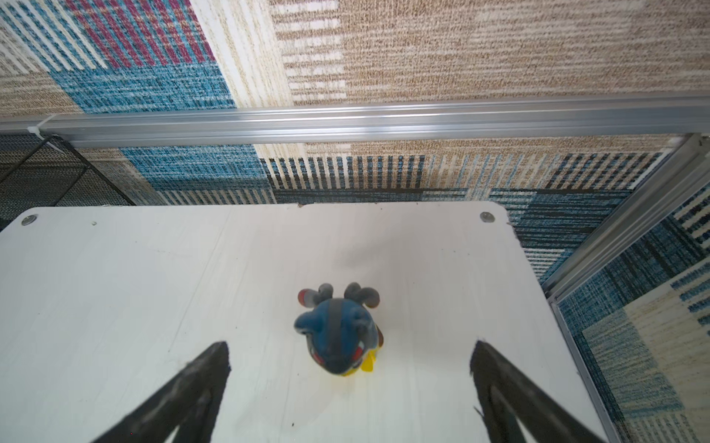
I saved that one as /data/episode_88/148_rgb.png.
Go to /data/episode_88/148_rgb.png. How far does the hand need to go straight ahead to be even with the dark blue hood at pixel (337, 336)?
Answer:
Only counting the approach direction, the dark blue hood at pixel (337, 336) is forward of the fingertip plane by 1.7cm.
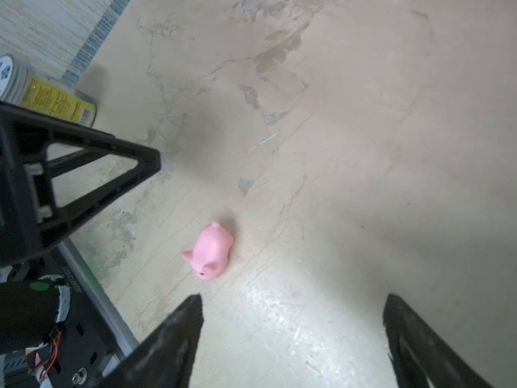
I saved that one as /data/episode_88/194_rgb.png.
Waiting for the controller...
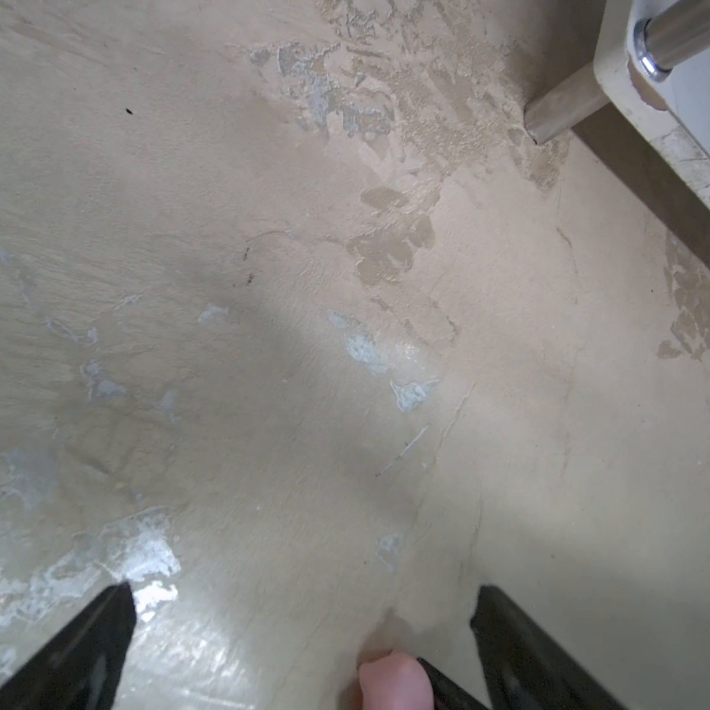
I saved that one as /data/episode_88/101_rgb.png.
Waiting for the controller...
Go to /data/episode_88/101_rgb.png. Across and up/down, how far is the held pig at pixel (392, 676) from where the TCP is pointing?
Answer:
You point straight at the held pig at pixel (392, 676) after moving 3.8cm right and 10.2cm down.
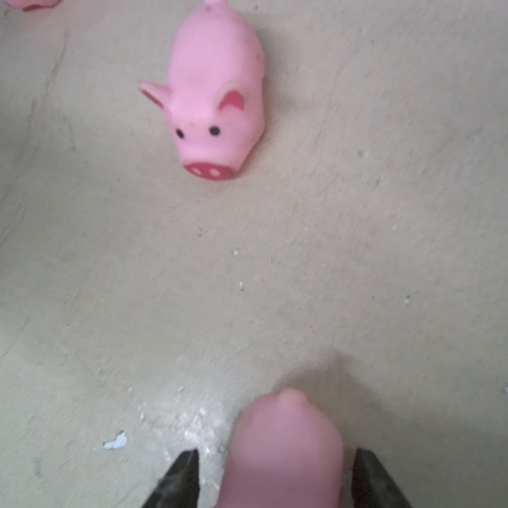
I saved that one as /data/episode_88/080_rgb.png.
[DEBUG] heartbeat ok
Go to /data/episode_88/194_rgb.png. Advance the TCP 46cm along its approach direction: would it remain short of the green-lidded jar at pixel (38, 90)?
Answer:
No
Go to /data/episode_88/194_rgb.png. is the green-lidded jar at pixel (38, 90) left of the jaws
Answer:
Yes
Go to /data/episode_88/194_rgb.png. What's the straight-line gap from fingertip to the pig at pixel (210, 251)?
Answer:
Measured at the fingertips, my distance to the pig at pixel (210, 251) is 12.6cm.
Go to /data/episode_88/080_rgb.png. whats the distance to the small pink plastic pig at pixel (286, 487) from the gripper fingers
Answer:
The Euclidean distance from the gripper fingertips to the small pink plastic pig at pixel (286, 487) is 1.5cm.
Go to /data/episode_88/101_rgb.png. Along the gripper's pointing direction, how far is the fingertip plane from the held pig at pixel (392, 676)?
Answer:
Projected onto the approach axis, the distance from the fingertips to the held pig at pixel (392, 676) comes to 2.7cm.
